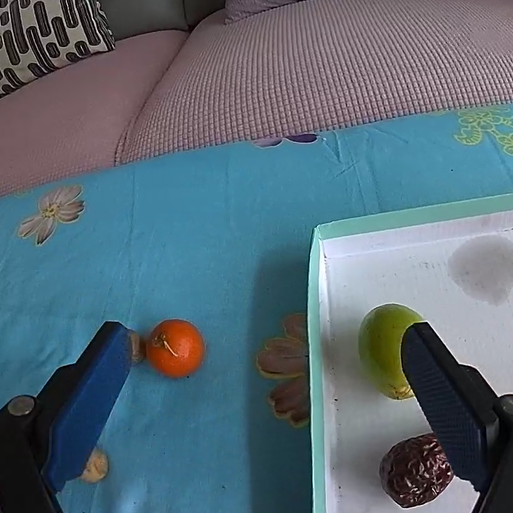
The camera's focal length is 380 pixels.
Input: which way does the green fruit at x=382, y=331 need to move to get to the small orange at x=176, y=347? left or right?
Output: left
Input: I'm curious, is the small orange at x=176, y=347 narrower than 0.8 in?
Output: no
